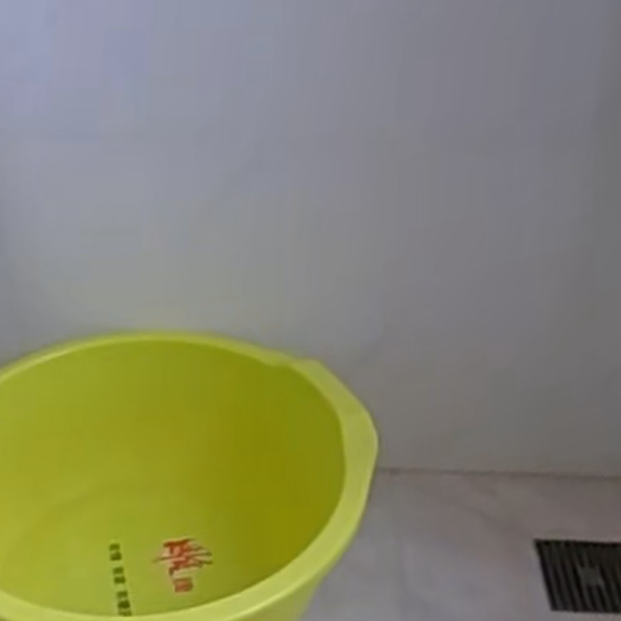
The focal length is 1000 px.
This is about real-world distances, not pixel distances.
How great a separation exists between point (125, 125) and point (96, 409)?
1.132ft

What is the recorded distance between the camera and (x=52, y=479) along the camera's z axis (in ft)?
3.437

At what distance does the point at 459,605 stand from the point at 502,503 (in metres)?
0.177

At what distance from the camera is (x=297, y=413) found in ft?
3.379

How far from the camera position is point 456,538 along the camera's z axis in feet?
3.496

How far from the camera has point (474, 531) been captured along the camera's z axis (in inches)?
42.47

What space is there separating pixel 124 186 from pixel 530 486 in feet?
1.890

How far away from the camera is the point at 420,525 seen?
3.536 ft

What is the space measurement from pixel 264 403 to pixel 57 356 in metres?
0.221

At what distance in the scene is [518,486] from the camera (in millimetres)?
1144

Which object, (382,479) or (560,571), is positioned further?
(382,479)

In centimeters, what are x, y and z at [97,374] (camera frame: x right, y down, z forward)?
(-22.4, 6.7, 103.9)

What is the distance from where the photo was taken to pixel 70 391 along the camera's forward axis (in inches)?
40.92

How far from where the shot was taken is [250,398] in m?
1.036

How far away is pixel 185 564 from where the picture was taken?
0.992 meters

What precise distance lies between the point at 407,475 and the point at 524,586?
7.64 inches

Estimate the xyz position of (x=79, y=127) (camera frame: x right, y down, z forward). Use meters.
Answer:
(-0.264, -0.209, 1.136)

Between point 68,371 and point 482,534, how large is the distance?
18.66 inches

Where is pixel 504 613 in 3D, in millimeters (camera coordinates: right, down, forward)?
(189, 296, 982)
